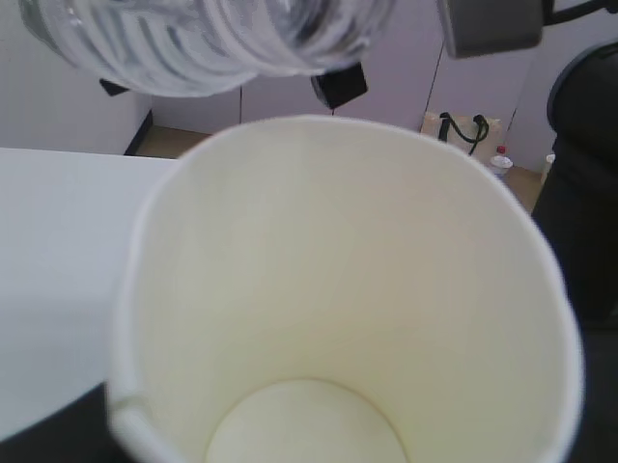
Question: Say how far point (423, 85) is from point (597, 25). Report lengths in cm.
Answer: 70.5 cm

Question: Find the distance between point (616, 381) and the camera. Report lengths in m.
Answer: 0.293 m

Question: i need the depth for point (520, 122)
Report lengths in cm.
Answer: 214.7 cm

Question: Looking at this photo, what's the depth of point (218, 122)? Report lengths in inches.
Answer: 83.8 in

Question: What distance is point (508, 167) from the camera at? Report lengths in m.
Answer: 2.045 m

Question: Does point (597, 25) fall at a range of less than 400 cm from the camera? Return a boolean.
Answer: true

